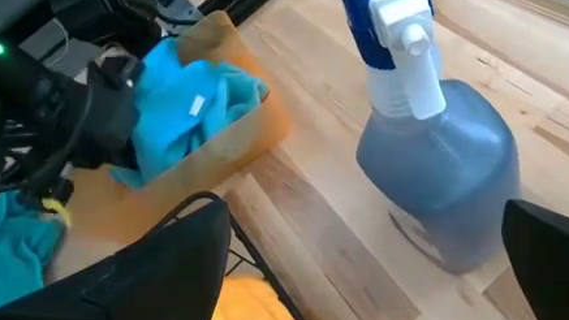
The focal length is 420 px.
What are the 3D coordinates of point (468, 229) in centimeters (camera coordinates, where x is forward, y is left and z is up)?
(26.2, -11.8, -4.5)

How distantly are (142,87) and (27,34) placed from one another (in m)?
0.528

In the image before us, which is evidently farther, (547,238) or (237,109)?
(237,109)

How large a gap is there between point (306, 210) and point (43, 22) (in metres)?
0.739

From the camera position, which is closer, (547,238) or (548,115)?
(547,238)

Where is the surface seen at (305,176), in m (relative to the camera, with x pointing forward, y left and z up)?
(0.442, -0.023, -0.017)

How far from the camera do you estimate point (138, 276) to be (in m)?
0.071

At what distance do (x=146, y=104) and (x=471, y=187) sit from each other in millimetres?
365

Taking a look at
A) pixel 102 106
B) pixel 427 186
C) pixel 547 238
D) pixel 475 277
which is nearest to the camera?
pixel 547 238

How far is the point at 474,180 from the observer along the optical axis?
0.235 meters

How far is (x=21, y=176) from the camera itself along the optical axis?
15.96 inches

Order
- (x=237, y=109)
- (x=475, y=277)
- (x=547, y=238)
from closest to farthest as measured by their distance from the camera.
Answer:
(x=547, y=238), (x=475, y=277), (x=237, y=109)

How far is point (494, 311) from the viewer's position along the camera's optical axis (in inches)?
12.06

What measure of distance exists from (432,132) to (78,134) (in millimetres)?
301

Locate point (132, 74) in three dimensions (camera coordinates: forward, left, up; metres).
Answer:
(0.438, 0.150, 0.086)

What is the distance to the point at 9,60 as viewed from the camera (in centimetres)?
36.5

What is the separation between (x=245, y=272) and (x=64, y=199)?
0.182 metres

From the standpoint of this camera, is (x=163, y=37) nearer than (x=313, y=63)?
No

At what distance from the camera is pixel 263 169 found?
47.0 centimetres

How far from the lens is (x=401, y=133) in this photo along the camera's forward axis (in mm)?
242

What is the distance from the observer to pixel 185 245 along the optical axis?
84 mm

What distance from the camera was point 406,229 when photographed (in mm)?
324

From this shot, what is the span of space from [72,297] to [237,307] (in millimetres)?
257
